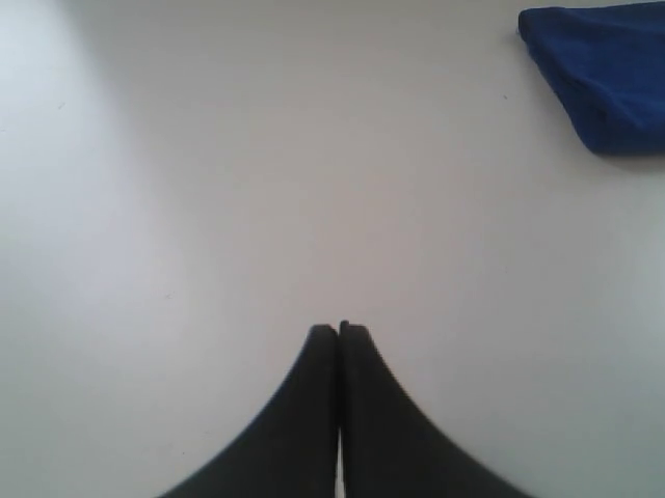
How far is pixel (137, 24) from where the picture was taken?
(A) 1.071 metres
(B) 0.555 metres
Answer:
(B) 0.555 metres
quick check: the towel at (608, 74) or pixel (432, 244) closer to cam?
(A) pixel (432, 244)
(B) the towel at (608, 74)
Answer:
(A) pixel (432, 244)
I need to know which of pixel (139, 64) and pixel (513, 376) is farther from the camera.
(A) pixel (513, 376)
(B) pixel (139, 64)
Answer:
(B) pixel (139, 64)
Which is nearer in depth, pixel (364, 384) or pixel (35, 177)?
(A) pixel (364, 384)
(B) pixel (35, 177)
Answer:
(A) pixel (364, 384)
Tell me the distance from the viewpoint to pixel (183, 380).
(A) 0.134 metres
(B) 0.441 metres
(C) 0.243 metres
Answer:
(C) 0.243 metres
